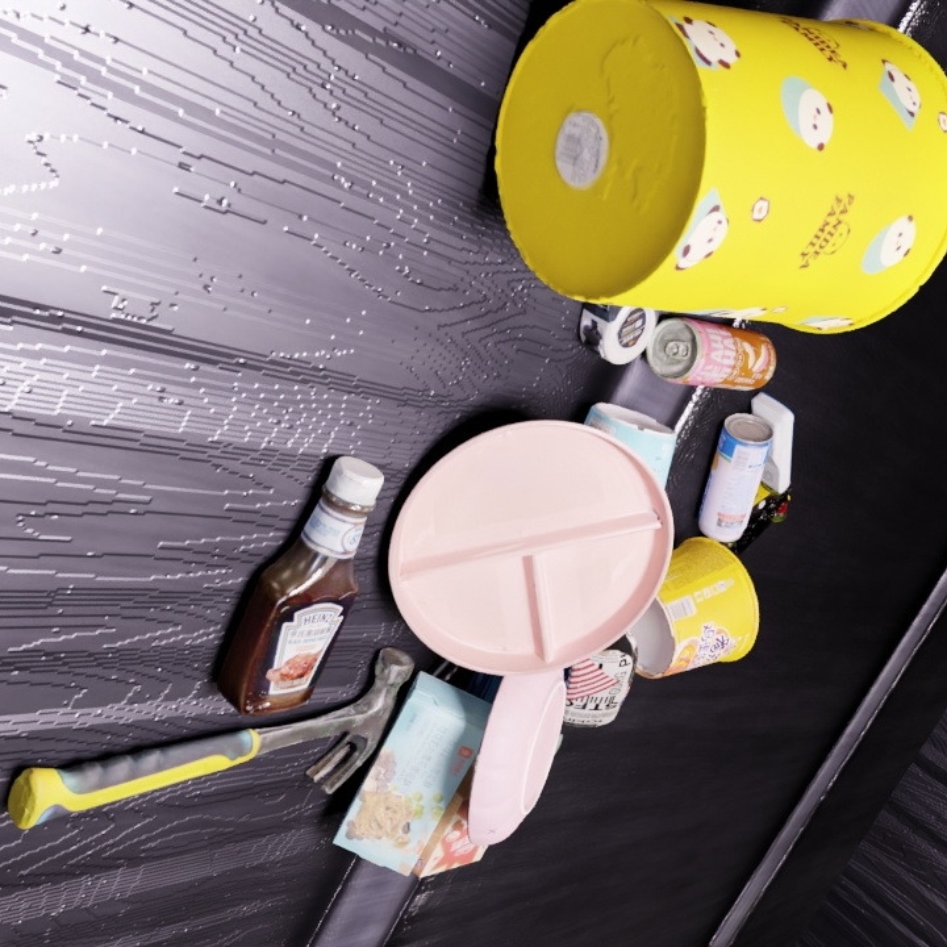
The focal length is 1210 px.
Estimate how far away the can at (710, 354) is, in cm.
109.9
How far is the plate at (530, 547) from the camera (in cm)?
96.5
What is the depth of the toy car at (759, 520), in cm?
136.9
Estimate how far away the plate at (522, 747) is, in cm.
106.9
